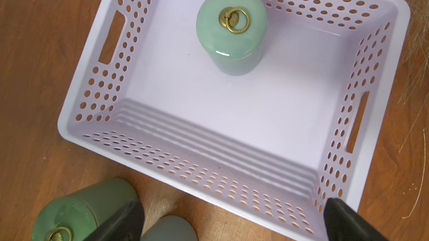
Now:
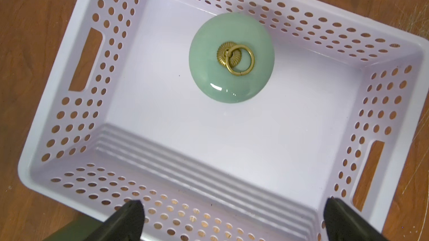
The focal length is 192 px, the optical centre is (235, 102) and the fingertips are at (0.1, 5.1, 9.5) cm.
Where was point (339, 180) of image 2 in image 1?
[335, 137]
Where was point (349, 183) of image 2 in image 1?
[343, 136]
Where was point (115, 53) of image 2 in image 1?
[134, 36]
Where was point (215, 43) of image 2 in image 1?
[217, 10]
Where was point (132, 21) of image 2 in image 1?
[149, 9]
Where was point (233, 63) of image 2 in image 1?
[232, 24]
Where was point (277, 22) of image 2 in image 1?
[271, 0]
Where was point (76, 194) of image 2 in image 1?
[104, 146]
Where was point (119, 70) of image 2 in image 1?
[137, 52]
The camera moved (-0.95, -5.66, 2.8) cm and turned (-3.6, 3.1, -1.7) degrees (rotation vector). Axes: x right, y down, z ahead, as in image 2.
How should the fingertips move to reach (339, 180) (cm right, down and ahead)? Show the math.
Same point in image 1: (335, 137)
Lens distortion: small
Without the rotation = (335, 137) rotated by (3.6, -3.1, 1.7) degrees = (320, 127)
Disparity in y = 127 - 180 = -53 px
Pixels from centre = 127 - 102 = 25 px
Depth = (focal length · move down - pixels from centre · move ahead) / disparity = (192 · (-5.66) - 25 · 2.8) / (-53) = (-1086.72 - 70) / (-53) = -1156.72 / (-53) = 21.8 cm
Right of the camera ≈ 11.9 cm
Down from the camera ≈ 8.4 cm
From the fingertips = (right, down, depth) - fingertips = (11.9, 8.4, 21.8) - (0.1, 5.1, 9.5) = (11.8, 3.3, 12.3) cm
Is that point where the fingertips would close? no
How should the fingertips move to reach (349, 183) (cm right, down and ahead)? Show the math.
Same point in image 1: (343, 136)
Lens distortion: small
Without the rotation = (343, 136) rotated by (3.6, -3.1, 1.7) degrees = (328, 126)
Disparity in y = 126 - 183 = -57 px
Pixels from centre = 126 - 102 = 24 px
Depth = (focal length · move down - pixels from centre · move ahead) / disparity = (192 · (-5.66) - 24 · 2.8) / (-57) = (-1086.72 - 67.2) / (-57) = -1153.92 / (-57) = 20.2 cm
Right of the camera ≈ 12.2 cm
Down from the camera ≈ 8.0 cm
From the fingertips = (right, down, depth) - fingertips = (12.2, 8.0, 20.2) - (0.1, 5.1, 9.5) = (12.1, 2.9, 10.7) cm
Is that point where the fingertips would close? no
